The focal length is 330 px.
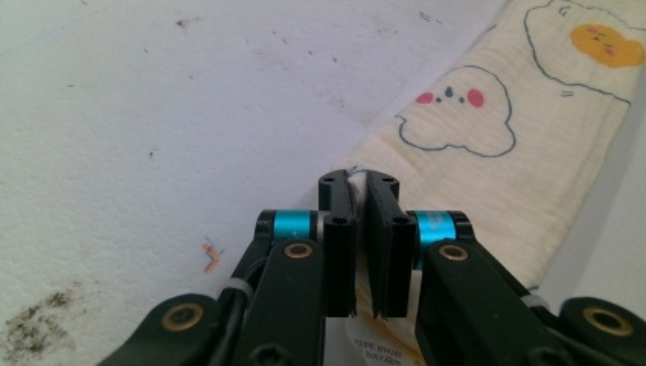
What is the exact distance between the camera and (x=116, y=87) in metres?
0.158

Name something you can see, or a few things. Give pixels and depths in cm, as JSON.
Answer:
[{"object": "cloth", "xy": [494, 153], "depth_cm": 13.9}]

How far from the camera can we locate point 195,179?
5.42 inches

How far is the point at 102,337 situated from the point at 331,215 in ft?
0.288

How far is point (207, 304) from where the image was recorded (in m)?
0.059

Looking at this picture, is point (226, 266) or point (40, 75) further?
point (40, 75)

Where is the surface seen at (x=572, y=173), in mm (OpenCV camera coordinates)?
(107, -4, 141)

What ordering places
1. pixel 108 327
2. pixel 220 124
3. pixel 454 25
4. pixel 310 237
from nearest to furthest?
pixel 310 237
pixel 108 327
pixel 220 124
pixel 454 25

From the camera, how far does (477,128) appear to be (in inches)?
5.77

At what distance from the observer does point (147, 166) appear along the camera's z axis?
138 mm

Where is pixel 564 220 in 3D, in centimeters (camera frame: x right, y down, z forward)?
(9.3, 1.4, 12.7)

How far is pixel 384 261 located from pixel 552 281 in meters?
0.078

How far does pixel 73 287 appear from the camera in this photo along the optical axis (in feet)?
0.370

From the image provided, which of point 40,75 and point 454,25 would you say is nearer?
point 40,75

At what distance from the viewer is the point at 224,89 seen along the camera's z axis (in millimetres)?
164

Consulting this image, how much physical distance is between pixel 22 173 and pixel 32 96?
43 mm

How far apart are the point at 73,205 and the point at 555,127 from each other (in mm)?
211

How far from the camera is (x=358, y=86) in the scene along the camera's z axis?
6.83 inches
